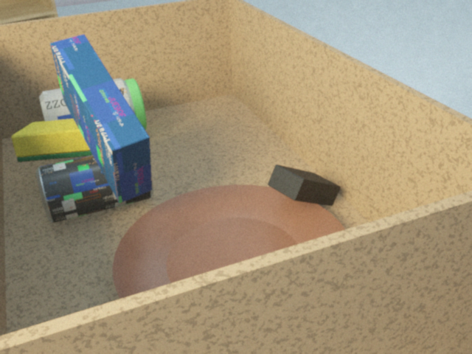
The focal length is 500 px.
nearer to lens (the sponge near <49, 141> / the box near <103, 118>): the box
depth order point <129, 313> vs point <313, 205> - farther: point <313, 205>
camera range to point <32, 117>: 768 millimeters
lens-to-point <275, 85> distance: 708 millimeters
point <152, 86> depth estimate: 818 millimeters
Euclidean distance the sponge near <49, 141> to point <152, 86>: 265 millimeters
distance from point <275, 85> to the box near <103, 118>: 302 millimeters
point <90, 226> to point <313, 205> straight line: 256 millimeters
